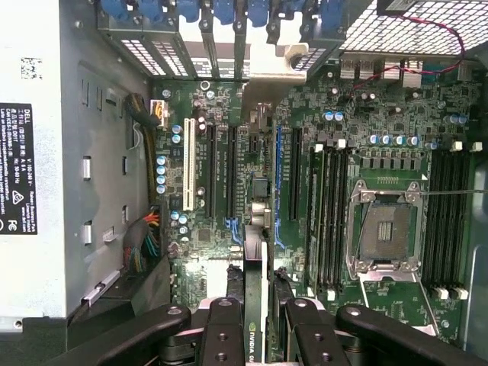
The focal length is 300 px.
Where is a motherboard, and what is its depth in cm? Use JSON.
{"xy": [343, 177], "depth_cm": 29.4}
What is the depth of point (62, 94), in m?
0.145
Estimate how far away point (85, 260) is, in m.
0.173
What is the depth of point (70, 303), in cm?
15.8
